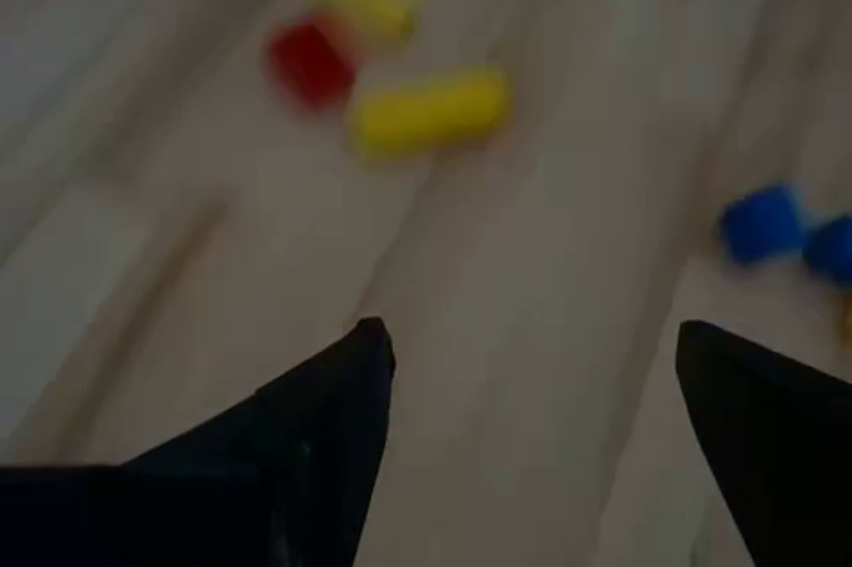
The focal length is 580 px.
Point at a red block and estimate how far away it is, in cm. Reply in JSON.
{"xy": [311, 60], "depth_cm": 26.5}
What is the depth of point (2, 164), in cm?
24.5
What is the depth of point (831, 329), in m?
0.313
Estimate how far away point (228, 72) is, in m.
0.279
